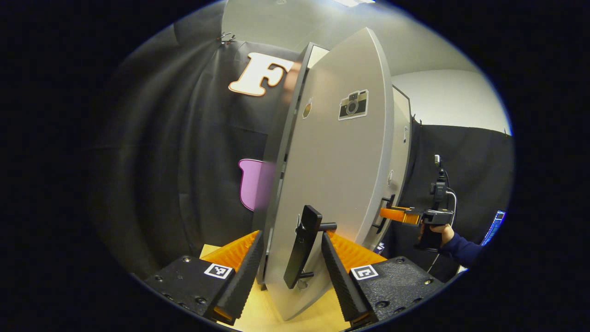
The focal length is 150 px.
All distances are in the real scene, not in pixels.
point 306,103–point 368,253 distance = 31.5 cm
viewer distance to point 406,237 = 69.1 cm
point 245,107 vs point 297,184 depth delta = 29.4 cm
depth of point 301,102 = 31.9 cm
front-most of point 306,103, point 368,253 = Point 368,253
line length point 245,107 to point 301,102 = 34.1 cm
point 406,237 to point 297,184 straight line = 101.5 cm
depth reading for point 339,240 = 11.4 cm
